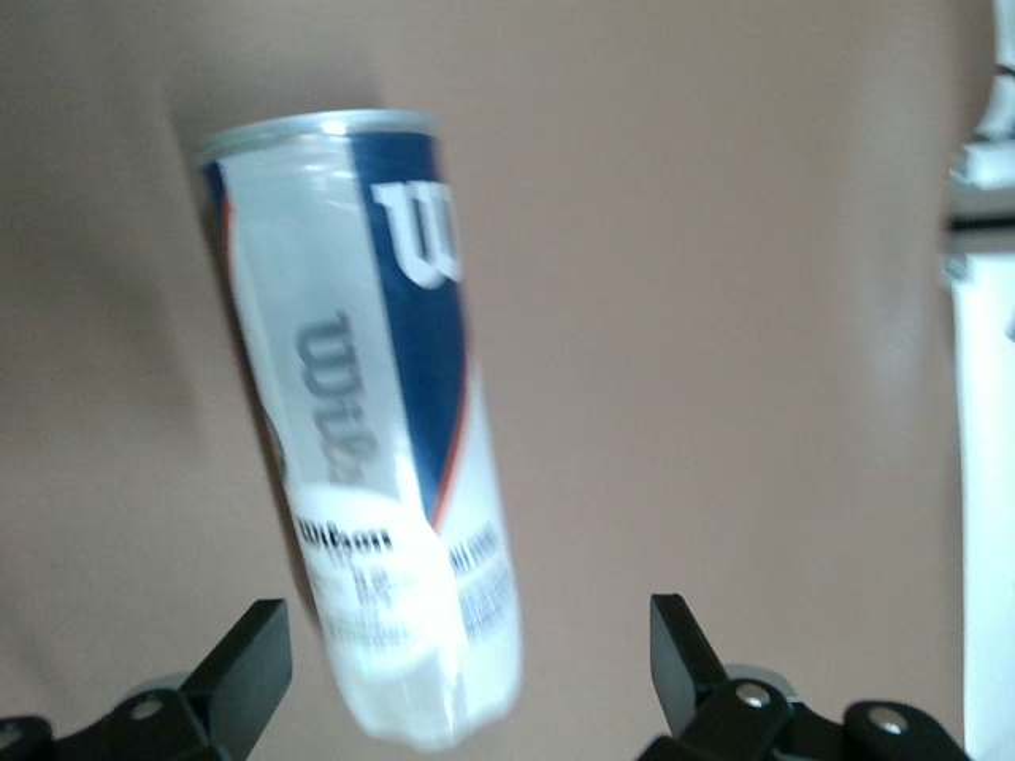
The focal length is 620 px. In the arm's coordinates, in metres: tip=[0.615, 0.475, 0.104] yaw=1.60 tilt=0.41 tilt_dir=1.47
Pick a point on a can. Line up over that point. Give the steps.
Can: at (333, 198)
Where the gripper would land: (415, 530)
Gap right in the image ≈ -0.022 m
Gap up in the image ≈ 0.111 m
Image right, in the arm's axes = (cos(yaw), sin(yaw)) = (cos(1.60), sin(1.60)) = (-0.029, 1.000)
Image up, in the arm's axes = (-sin(yaw), cos(yaw)) = (-1.000, -0.029)
Move = gap right × image right + gap up × image up = -0.022 × (-0.029, 1.000) + 0.111 × (-1.000, -0.029) = (-0.110, -0.025) m
Goal = tip + move = (0.615, 0.475) + (-0.110, -0.025) = (0.505, 0.450) m
Distance to move = √((-0.110)² + (-0.025)²) = 0.113 m
Already lined up (within 0.02 m)? 0.113 ≥ 0.02, so no
